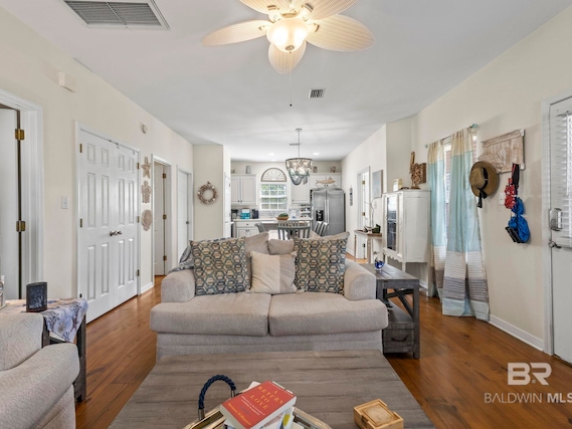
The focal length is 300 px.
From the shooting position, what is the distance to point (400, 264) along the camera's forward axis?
484 cm

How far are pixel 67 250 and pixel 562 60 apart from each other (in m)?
4.58

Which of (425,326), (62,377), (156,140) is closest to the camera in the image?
(62,377)

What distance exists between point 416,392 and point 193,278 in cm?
187

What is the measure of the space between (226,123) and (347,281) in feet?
12.0

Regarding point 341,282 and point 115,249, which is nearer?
point 341,282

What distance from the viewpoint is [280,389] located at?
105 cm

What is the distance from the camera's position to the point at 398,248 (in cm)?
440

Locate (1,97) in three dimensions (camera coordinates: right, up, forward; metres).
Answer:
(-2.08, 0.85, 2.23)

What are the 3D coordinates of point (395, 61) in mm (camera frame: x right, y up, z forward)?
(1106, 1541, 3059)

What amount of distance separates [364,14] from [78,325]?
115 inches

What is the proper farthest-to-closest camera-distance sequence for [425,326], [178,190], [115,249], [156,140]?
[178,190]
[156,140]
[115,249]
[425,326]

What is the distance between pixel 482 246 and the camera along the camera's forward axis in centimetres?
330

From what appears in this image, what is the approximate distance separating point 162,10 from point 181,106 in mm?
2190

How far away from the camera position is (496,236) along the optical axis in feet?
10.3

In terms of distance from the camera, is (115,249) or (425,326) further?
(115,249)

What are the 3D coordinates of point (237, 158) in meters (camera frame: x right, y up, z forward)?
(-1.36, 1.58, 8.55)

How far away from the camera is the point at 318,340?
2242 millimetres

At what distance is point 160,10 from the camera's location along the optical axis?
2.25 metres

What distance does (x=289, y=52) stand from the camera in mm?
2160

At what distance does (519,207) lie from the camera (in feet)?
9.03

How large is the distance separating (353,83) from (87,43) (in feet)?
8.88

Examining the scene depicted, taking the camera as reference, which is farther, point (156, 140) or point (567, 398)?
point (156, 140)
